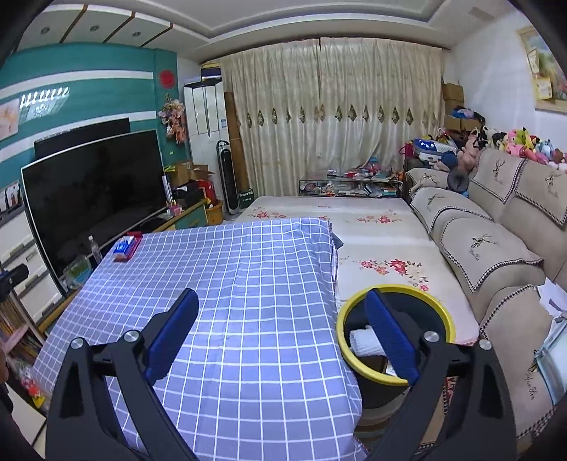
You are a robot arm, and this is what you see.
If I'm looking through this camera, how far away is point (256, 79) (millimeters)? approximately 2360 millimeters
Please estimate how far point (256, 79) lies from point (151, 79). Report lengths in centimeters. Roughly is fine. approximately 136 centimeters
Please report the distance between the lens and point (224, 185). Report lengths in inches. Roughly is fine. approximately 99 inches
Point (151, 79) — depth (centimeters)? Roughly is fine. approximately 168 centimeters
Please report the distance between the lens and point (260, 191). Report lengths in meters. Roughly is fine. approximately 3.04 meters
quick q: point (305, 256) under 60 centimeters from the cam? yes
